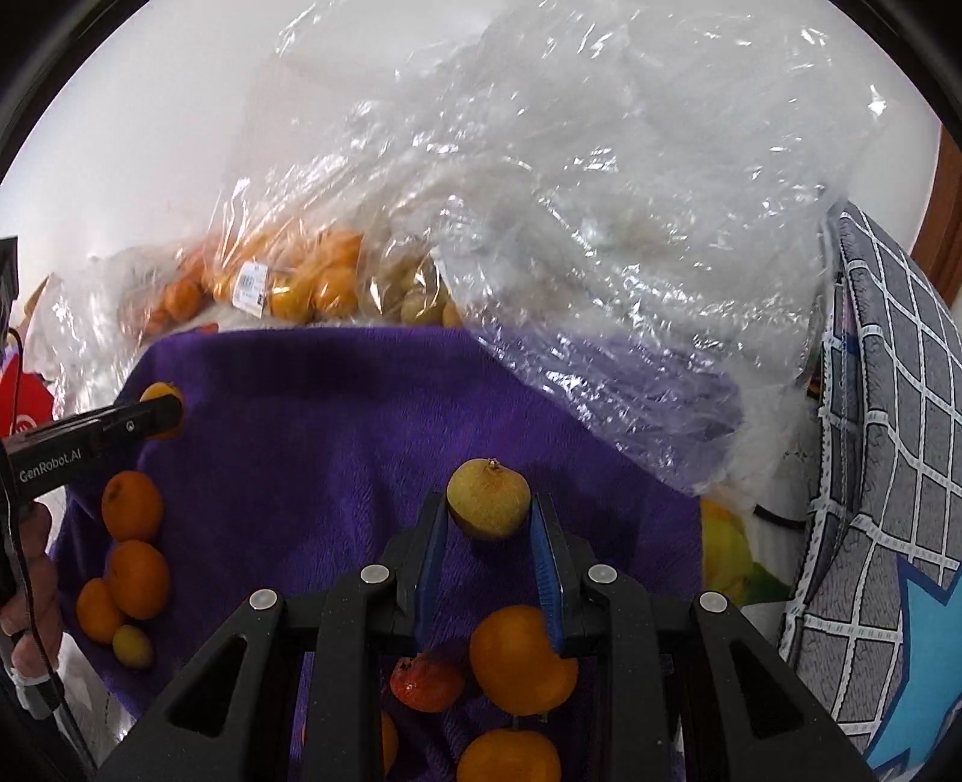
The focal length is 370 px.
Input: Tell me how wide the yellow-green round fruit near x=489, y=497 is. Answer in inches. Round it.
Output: 1 in
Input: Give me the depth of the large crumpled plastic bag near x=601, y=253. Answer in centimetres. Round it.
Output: 14 cm
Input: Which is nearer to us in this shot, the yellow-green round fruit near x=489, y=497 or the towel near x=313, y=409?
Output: the yellow-green round fruit
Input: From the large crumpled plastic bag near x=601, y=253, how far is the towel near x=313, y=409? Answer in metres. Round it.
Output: 0.15 m
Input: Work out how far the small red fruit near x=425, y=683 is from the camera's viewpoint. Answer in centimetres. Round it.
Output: 9 cm
